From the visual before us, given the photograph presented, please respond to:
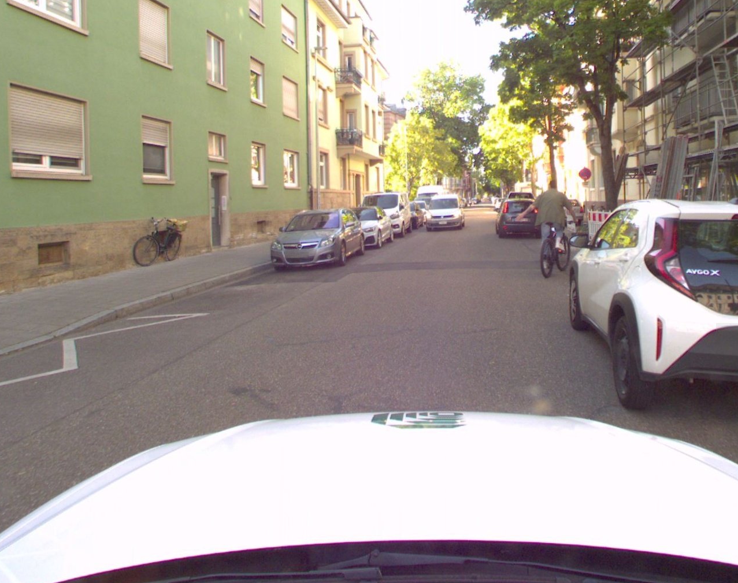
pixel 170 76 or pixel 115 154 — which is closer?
pixel 115 154

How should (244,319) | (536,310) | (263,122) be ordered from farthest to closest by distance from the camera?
(263,122) → (244,319) → (536,310)

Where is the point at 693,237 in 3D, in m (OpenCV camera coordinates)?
(2.27, -0.37, 3.75)

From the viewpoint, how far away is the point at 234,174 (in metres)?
18.2

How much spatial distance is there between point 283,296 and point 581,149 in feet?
114

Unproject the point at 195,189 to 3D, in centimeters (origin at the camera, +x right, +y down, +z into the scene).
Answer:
(-485, -288, 1592)

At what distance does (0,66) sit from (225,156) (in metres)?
8.40

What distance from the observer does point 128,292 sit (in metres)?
10.3

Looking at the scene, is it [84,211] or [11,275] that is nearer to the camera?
[11,275]

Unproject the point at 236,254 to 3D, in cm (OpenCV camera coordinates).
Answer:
(-376, -112, 1639)

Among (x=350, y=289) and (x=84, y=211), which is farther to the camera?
(x=84, y=211)

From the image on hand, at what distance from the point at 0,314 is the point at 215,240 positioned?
9325 millimetres

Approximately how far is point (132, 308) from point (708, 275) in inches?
327

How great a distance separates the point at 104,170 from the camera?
12282 mm

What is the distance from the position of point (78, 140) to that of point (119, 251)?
101 inches

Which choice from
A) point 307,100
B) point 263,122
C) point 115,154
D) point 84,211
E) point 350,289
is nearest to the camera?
point 350,289

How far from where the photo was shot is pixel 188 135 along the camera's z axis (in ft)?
50.6

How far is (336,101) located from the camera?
97.8 feet

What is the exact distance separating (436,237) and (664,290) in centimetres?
1894

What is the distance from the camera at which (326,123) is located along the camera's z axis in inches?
1114

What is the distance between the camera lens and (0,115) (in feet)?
31.6

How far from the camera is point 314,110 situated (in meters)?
26.2

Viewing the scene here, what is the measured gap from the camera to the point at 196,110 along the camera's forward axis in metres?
15.7
